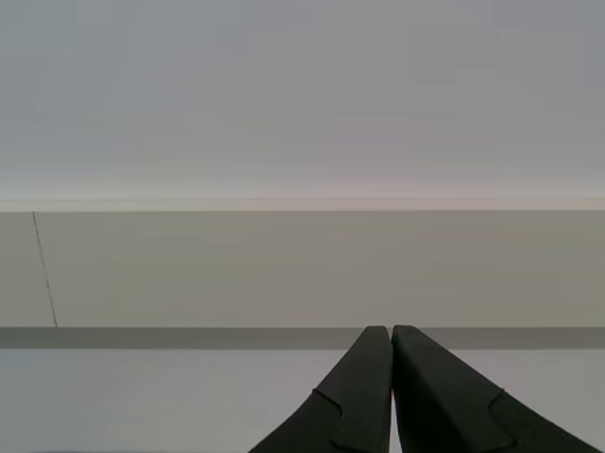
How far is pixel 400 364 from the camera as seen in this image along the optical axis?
0.09m

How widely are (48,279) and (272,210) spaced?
229 millimetres

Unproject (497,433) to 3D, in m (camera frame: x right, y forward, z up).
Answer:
(0.023, 0.058, -0.025)

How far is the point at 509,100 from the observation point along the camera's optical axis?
44.2 cm

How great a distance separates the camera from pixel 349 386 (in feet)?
0.24

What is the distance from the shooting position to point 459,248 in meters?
0.46

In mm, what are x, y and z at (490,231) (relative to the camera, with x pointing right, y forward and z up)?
(169, 452, -4)

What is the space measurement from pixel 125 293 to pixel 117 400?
138mm

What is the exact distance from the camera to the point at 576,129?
0.44 metres

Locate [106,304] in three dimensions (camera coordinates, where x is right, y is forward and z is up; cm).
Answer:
(-18.9, 50.3, -7.6)

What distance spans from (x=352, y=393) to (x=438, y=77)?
1.369 ft

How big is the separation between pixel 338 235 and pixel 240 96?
148 mm

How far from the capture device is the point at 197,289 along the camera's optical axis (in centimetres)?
49.1

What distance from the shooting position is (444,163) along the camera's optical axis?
459mm

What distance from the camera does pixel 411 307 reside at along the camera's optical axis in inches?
18.91

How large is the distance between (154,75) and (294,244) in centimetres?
19.0

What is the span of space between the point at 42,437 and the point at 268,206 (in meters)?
0.37

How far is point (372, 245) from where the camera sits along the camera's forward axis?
1.525 feet
